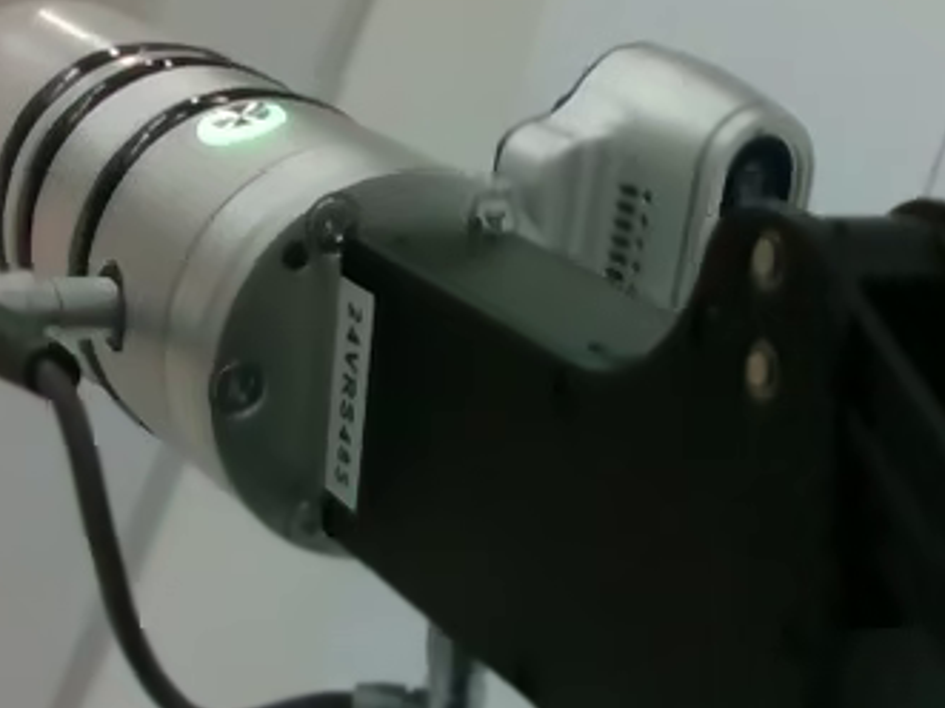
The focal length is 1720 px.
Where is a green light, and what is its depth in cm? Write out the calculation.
Pixel: (238, 124)
Opposite edges: (197, 134), (286, 112)
Span in pixels = sqrt((286 - 197)^2 + (134 - 112)^2) = 92 px
Actual span: about 1.4 cm
Depth = focal length * actual span / span in pixels = 1720 * 1.4 / 92 = 26.2 cm
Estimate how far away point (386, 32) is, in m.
1.052
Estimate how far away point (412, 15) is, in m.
1.027
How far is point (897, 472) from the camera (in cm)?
17.2
